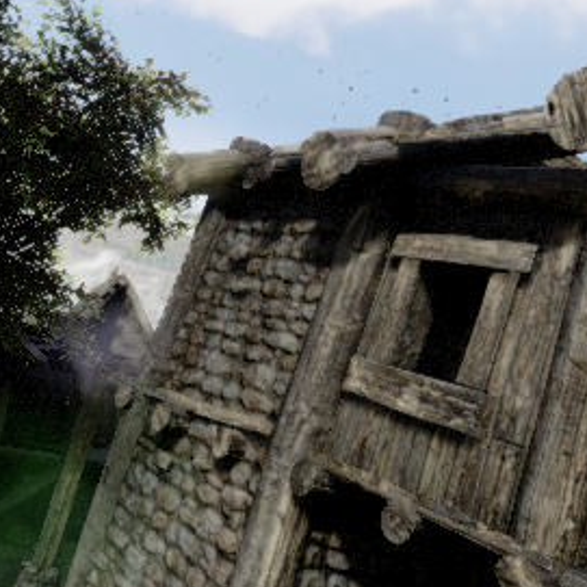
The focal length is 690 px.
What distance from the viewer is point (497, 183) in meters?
6.12

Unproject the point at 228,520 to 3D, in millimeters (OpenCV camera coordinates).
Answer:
(-692, 2172, 6867)

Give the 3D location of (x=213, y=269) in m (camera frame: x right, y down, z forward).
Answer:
(-1.05, -0.31, 8.55)

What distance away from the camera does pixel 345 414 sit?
21.5 feet

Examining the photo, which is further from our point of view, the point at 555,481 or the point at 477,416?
the point at 477,416

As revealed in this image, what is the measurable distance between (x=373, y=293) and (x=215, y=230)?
2.68 m

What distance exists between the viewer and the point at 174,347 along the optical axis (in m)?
8.48

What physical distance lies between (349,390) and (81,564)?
408cm

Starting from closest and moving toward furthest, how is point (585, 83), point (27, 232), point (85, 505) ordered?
point (585, 83) → point (27, 232) → point (85, 505)

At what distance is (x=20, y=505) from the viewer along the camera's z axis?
20846mm

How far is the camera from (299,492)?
628cm

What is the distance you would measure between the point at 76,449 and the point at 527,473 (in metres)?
8.76

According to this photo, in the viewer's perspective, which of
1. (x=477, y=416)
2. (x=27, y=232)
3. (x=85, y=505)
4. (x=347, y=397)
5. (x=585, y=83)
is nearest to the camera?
(x=585, y=83)

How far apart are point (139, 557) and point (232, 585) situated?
1.56 m

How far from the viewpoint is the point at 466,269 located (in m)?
6.35

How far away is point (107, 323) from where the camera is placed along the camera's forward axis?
1124 inches

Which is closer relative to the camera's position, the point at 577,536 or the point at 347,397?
the point at 577,536

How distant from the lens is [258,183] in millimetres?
7909

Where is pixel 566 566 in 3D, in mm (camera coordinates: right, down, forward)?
(1637, 1698, 4968)

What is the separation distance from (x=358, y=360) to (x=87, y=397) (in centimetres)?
718

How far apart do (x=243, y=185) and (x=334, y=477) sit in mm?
3422

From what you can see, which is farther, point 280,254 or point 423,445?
point 280,254

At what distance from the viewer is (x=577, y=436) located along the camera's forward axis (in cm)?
515
